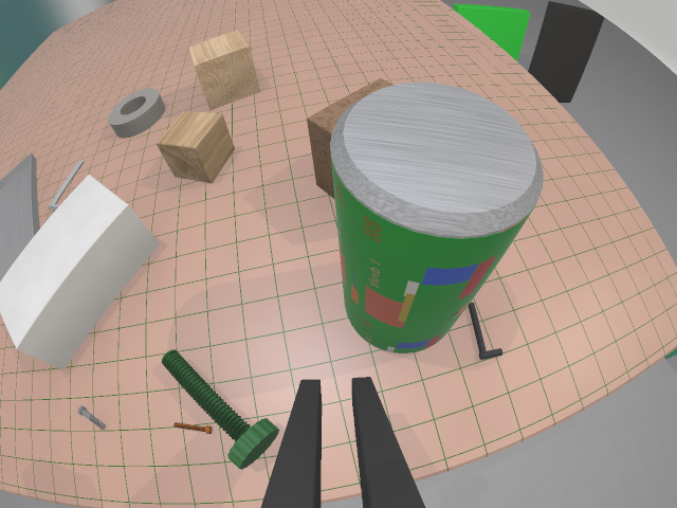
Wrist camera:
the hex key near <480, 338> or the can near <425, 206> nearer to camera
the can

Compute the norm of the vector from the cube near <197, 146> to the hex key near <480, 338>.
221 millimeters

What's the depth to the bolt near <223, 414>?
151 millimeters

the cube near <197, 146> further than 470 millimeters from cam
(Y/N)
N

Please tell me the depth of the box near <72, 272> as seen from the camera.
166 millimeters

